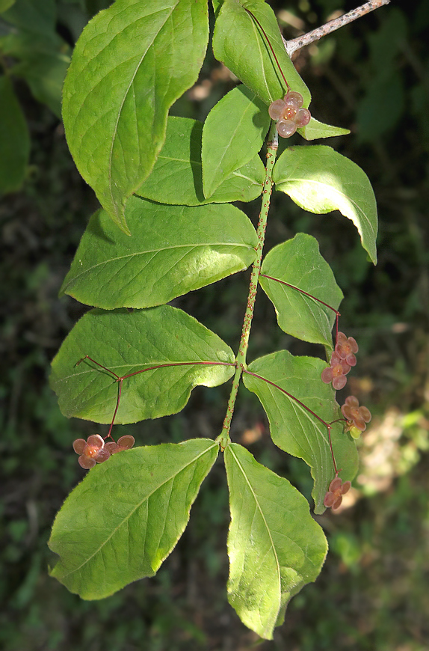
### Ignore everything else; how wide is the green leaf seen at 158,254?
2.3 centimetres

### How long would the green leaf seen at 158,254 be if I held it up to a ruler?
4.2 centimetres

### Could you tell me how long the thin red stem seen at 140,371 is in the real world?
3.5 centimetres

